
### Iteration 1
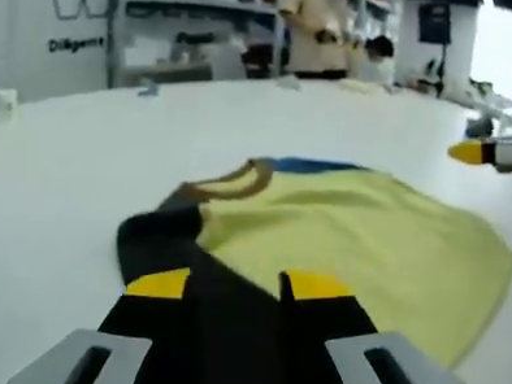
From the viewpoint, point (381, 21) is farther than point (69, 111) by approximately 297.0 cm.
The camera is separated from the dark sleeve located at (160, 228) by 25.0 cm.
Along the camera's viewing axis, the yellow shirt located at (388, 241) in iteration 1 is 28.8 cm out.
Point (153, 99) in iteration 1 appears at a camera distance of 74.8 cm.

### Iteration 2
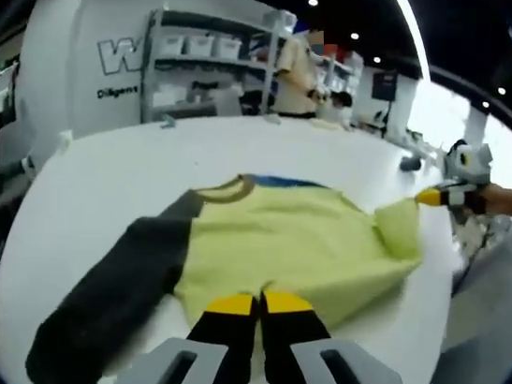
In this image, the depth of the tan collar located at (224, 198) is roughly 34.6 cm.

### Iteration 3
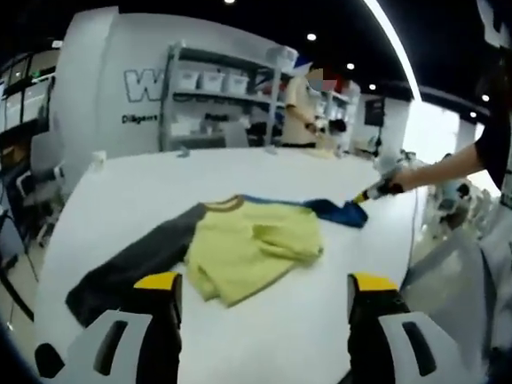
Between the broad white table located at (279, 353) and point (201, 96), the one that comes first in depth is the broad white table located at (279, 353).
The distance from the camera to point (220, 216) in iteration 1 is 26.4 cm.
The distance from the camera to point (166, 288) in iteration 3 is 8.4 cm.
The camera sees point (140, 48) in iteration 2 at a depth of 164.8 cm.
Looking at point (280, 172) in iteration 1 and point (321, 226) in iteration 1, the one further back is point (280, 172) in iteration 1.
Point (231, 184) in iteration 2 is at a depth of 39.0 cm.
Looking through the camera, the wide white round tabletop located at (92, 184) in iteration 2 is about 33.0 cm away.
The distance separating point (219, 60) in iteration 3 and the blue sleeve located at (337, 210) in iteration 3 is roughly 266.5 cm.
